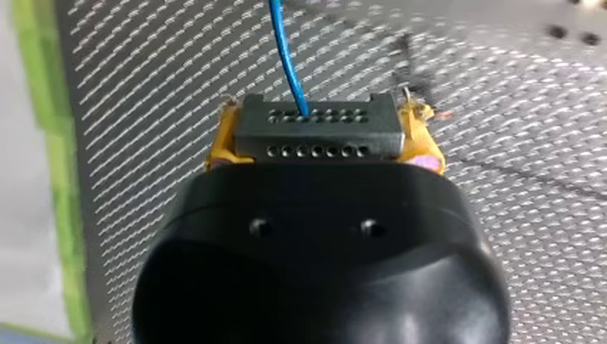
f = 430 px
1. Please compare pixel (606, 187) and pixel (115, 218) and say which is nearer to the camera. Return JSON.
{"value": "pixel (606, 187)"}
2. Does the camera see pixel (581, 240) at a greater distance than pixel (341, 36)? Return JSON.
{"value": true}
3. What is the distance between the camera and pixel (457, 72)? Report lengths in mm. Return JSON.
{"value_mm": 424}
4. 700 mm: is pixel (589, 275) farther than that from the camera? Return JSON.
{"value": false}
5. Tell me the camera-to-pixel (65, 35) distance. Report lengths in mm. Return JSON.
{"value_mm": 475}
